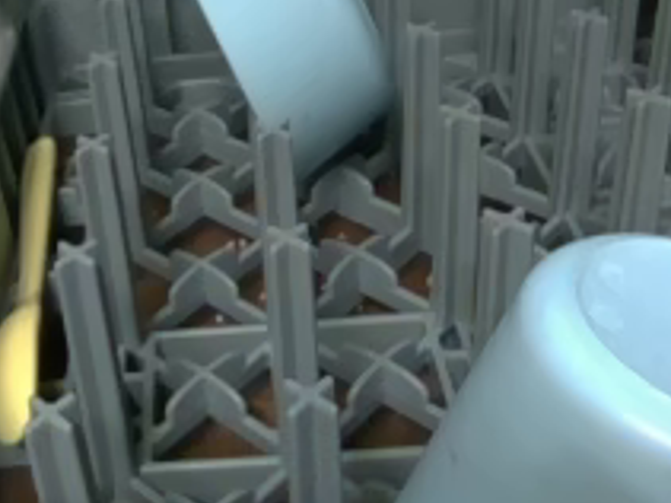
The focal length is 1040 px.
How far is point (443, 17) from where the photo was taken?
0.50 metres

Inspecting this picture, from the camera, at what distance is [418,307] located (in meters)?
0.35

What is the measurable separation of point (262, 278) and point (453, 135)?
3.70 inches

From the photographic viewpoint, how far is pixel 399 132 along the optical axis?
41.3 cm

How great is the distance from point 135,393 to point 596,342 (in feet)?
0.62

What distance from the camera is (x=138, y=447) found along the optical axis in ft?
1.00

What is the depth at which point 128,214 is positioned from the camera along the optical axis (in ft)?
1.20

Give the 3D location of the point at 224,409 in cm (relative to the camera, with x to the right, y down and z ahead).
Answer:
(-3.4, 4.7, 31.4)

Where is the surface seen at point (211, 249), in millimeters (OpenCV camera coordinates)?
(-48, -1, 390)

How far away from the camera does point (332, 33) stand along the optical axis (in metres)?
0.34

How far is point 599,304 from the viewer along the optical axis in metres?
0.17

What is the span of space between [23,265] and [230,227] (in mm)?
84

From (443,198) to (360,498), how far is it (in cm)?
9.5

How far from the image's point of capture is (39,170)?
15.59 inches

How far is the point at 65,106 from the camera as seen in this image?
466 millimetres

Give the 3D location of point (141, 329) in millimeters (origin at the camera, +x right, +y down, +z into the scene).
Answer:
(-66, 26, 346)
